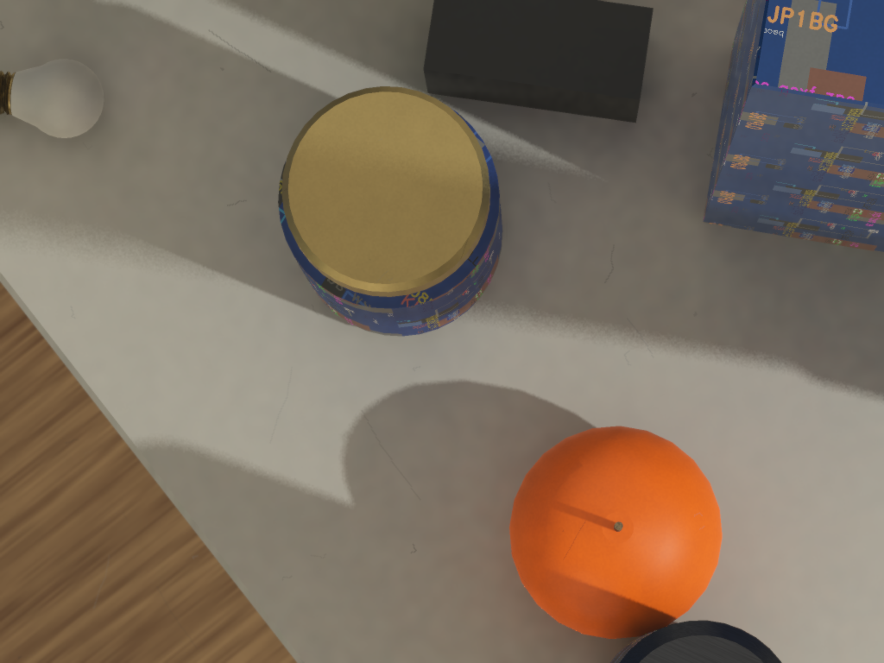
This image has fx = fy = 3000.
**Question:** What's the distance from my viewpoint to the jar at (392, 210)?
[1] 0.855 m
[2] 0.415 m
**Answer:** [1]

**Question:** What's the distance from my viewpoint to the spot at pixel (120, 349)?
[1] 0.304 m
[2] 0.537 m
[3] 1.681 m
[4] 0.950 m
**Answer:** [4]

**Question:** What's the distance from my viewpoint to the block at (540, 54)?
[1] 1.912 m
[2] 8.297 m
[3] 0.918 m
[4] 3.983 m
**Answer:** [3]

